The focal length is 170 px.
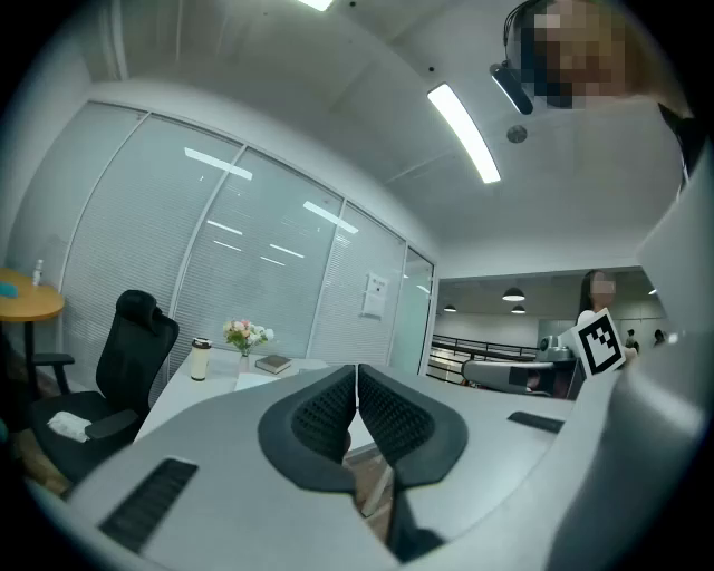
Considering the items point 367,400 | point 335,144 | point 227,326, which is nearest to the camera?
point 367,400

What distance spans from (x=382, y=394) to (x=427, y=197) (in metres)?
3.36

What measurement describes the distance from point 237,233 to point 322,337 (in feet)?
3.84

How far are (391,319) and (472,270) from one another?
1768 mm

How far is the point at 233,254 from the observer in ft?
3.70

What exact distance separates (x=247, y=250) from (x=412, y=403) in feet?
4.79

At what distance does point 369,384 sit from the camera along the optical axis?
3.71 inches

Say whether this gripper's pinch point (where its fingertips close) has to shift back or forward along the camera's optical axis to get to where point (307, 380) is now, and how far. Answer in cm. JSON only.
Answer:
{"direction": "back", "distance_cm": 2.7}

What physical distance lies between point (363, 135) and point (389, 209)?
110.1cm

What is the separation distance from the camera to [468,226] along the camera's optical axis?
2.84 m

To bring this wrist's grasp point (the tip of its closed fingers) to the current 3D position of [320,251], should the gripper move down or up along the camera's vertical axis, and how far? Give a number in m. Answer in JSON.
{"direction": "up", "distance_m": 0.353}

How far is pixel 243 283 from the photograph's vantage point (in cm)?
117.0

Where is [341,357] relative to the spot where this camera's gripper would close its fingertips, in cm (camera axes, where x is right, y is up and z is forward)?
(-14.5, -72.6, 156.1)

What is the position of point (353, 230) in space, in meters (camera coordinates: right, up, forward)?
(-0.022, 0.588, 1.847)

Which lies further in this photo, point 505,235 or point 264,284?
point 505,235

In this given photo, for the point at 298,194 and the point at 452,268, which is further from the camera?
the point at 452,268

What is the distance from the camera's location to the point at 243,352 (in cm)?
77.5

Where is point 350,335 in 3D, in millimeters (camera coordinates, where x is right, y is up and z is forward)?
(-45, -561, 1755)

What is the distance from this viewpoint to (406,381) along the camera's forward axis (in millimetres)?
84

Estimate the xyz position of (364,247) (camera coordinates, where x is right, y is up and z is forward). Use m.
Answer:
(0.106, 0.413, 1.930)

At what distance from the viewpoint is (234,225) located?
1129 mm

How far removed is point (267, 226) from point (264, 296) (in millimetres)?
576

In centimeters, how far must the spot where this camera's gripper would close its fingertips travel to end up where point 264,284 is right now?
137.3

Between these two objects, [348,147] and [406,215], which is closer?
[348,147]

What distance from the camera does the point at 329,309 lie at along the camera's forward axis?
63.73 inches

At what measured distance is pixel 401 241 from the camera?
93.72 inches

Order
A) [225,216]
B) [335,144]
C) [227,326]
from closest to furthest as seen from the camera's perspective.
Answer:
[227,326] → [225,216] → [335,144]
